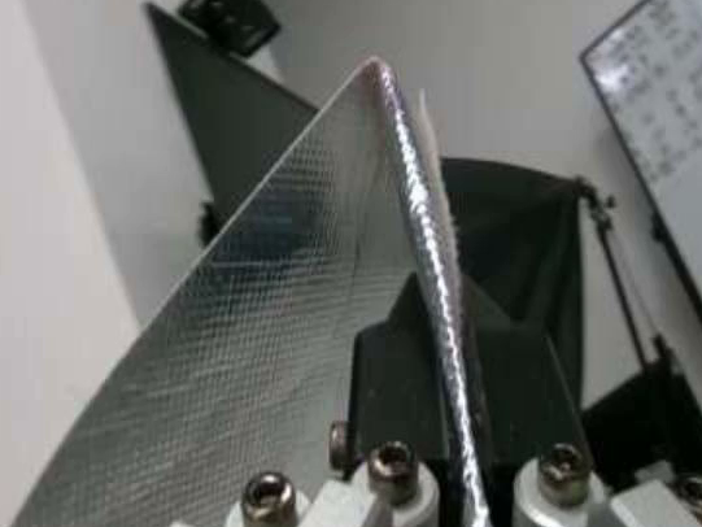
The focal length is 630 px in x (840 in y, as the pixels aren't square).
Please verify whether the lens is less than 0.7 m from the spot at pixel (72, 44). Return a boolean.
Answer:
False
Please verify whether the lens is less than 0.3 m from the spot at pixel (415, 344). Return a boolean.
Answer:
True
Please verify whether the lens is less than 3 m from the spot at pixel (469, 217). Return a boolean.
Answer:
True
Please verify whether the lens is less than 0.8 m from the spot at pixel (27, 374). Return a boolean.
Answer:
False
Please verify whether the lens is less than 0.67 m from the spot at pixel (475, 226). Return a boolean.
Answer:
False
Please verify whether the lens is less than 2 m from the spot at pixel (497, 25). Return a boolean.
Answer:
False
